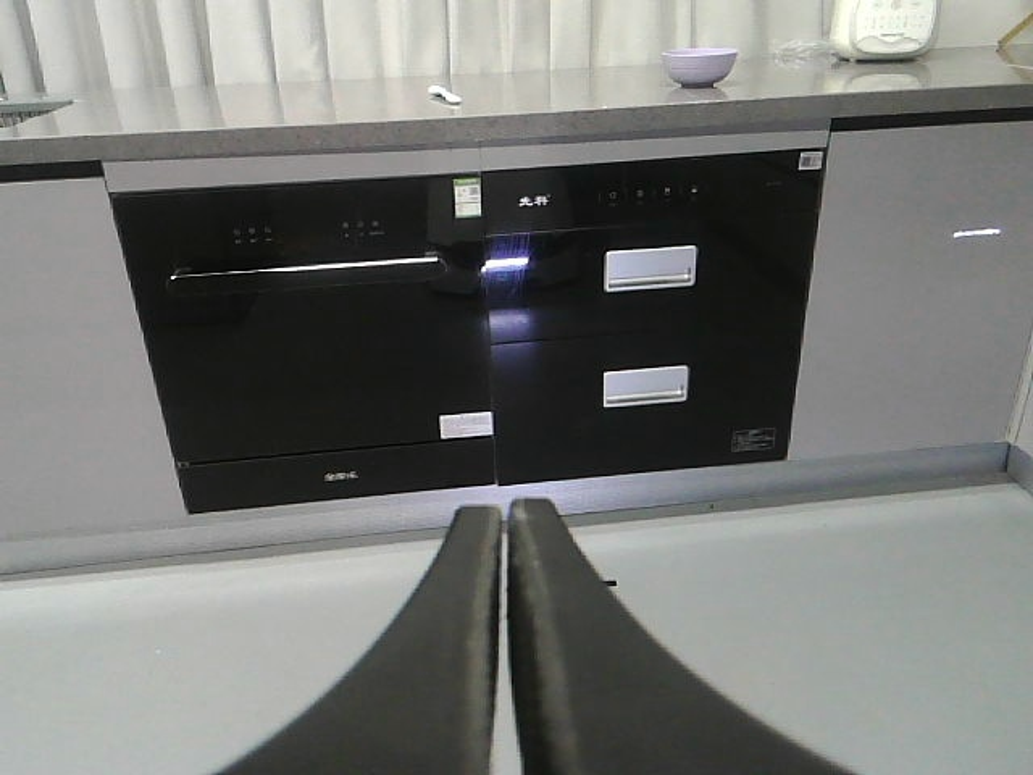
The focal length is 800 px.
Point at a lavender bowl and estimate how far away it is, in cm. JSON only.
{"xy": [699, 65], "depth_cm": 149.5}
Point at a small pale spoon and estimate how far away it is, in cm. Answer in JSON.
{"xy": [441, 92], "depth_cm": 145.1}
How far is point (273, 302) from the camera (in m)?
1.376
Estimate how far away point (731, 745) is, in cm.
6.2
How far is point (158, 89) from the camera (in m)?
1.707
